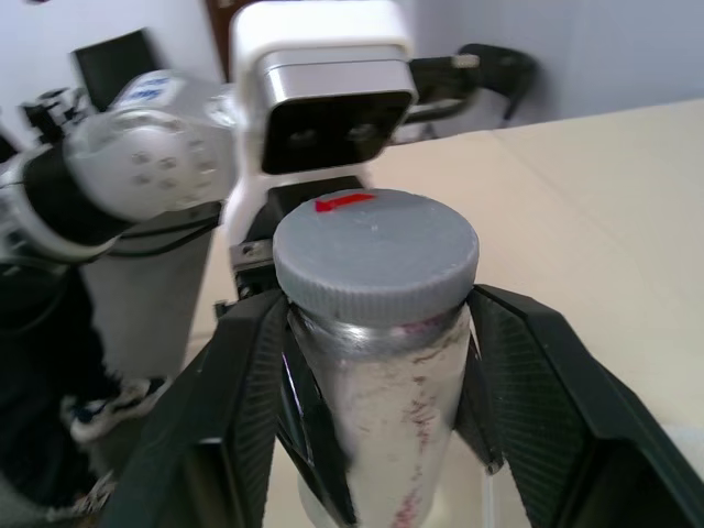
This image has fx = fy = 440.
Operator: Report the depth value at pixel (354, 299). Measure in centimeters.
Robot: 8.3
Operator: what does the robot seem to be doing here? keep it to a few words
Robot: gripping a lidded container
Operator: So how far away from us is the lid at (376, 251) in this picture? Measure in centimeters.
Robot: 9.2
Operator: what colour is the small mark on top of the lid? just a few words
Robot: bright red
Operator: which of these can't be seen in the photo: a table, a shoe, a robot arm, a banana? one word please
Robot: banana
